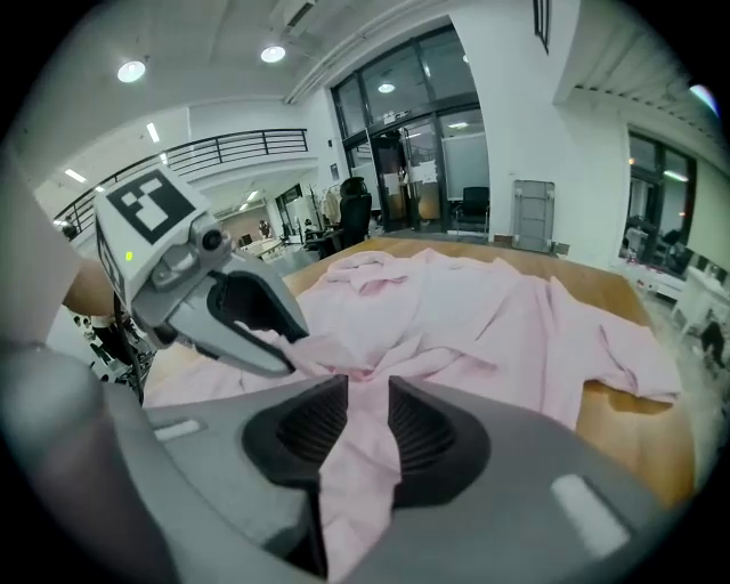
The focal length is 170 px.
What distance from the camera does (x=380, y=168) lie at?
12.117 ft

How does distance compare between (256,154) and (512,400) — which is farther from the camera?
(256,154)

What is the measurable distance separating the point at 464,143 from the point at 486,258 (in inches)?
140.80

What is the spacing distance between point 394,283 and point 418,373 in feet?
0.791

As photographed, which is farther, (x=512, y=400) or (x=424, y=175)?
(x=424, y=175)

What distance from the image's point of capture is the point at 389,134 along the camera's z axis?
9.988 ft

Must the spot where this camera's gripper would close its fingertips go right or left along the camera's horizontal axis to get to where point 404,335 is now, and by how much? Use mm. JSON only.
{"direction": "right", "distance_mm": 58}

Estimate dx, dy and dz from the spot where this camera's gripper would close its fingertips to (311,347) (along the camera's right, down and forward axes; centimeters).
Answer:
(-4.4, -0.2, 4.5)

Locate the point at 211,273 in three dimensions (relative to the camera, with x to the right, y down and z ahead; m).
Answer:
(-0.132, -0.016, 0.116)

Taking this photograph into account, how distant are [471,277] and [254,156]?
220.48 inches

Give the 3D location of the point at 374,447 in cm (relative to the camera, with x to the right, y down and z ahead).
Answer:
(0.7, 13.6, 12.0)

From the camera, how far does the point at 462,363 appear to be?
16.9cm

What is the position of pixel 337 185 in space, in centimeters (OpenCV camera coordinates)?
(-83.5, -301.6, 436.4)

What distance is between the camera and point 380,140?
3.263 metres

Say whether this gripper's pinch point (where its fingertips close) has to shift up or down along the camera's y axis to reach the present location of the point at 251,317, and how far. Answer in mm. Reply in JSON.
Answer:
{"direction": "up", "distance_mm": 28}

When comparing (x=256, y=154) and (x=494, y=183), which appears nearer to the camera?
(x=494, y=183)

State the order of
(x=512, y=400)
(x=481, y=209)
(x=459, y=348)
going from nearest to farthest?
(x=512, y=400) < (x=459, y=348) < (x=481, y=209)

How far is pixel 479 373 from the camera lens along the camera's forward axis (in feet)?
0.506

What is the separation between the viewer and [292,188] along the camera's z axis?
5.337 m

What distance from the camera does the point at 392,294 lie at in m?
0.344

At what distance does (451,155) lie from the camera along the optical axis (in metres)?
2.620

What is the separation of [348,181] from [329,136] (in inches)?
163.91

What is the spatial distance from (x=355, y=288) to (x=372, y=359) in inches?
8.12

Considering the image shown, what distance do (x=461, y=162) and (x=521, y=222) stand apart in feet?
5.230

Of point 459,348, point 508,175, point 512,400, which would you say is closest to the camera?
point 512,400

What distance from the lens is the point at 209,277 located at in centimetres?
11.3

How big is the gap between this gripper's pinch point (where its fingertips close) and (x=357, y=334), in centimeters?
13.7
